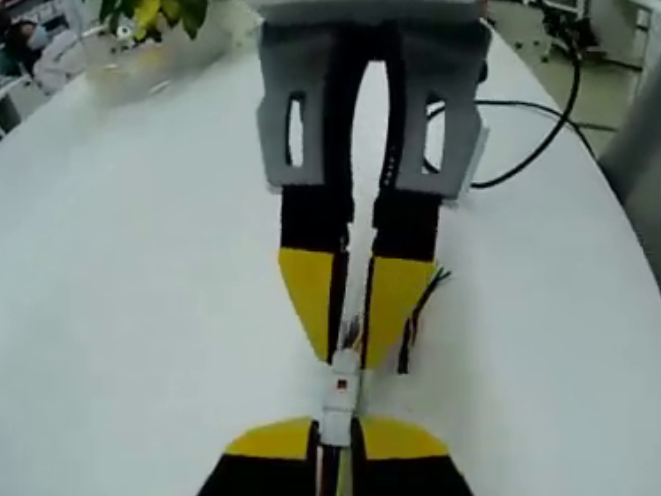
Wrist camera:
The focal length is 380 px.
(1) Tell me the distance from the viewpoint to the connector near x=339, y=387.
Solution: The connector near x=339, y=387 sits 13.1 centimeters from the camera.
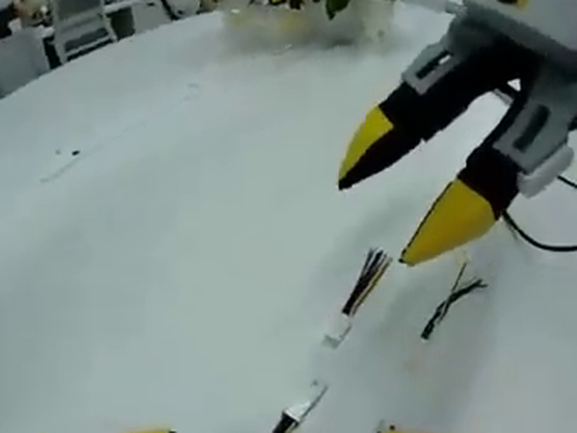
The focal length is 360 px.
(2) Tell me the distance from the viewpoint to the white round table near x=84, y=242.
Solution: The white round table near x=84, y=242 sits 25.4 centimeters from the camera.
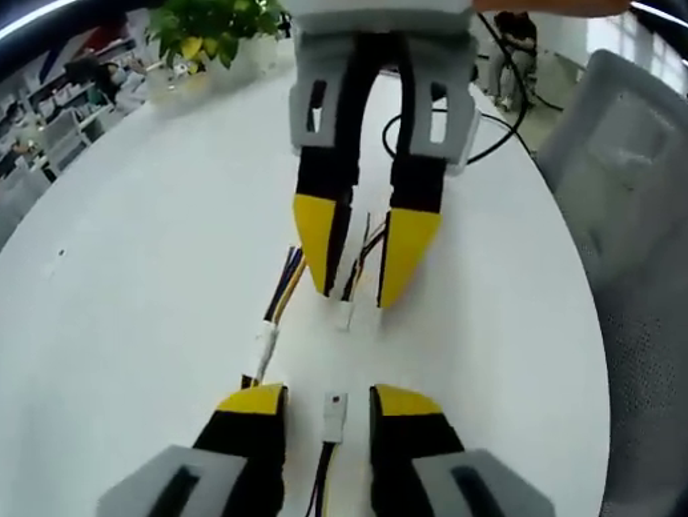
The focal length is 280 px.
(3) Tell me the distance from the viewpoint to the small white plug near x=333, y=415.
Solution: The small white plug near x=333, y=415 sits 12.6 centimeters from the camera.
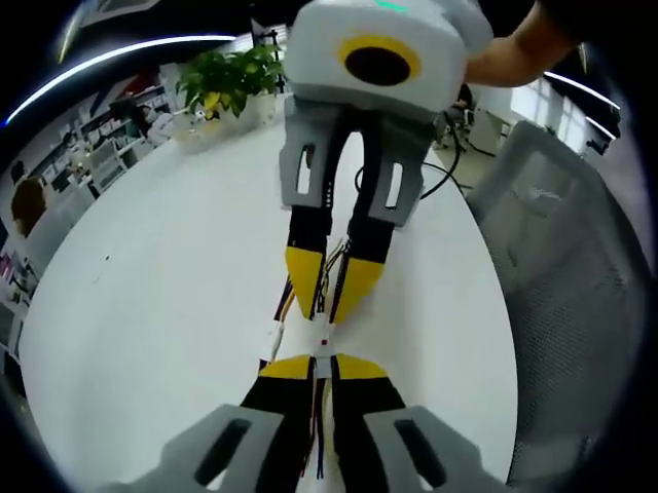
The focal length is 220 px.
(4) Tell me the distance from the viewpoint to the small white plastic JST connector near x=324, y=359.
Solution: The small white plastic JST connector near x=324, y=359 sits 11.7 centimeters from the camera.
